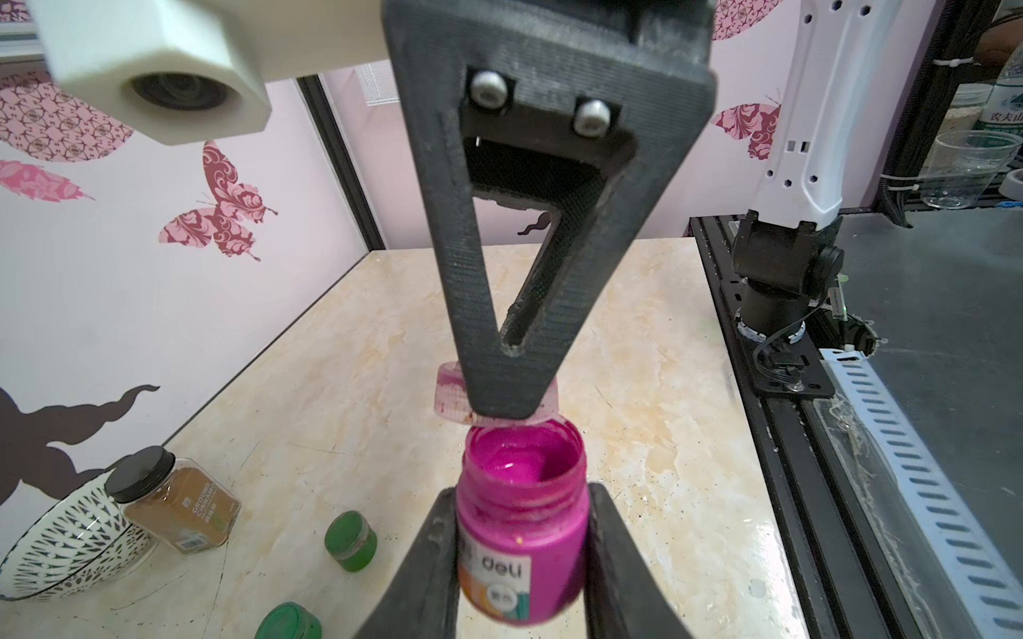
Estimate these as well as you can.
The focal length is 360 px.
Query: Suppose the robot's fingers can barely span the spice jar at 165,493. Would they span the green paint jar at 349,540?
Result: Yes
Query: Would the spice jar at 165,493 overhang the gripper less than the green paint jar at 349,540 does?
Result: No
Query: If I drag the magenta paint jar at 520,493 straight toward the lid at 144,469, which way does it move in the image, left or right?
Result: Left
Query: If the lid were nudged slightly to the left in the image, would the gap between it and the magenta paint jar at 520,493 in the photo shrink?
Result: No
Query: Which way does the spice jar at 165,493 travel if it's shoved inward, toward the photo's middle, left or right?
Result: Right
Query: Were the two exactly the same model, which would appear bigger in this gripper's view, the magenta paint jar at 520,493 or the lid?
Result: The magenta paint jar
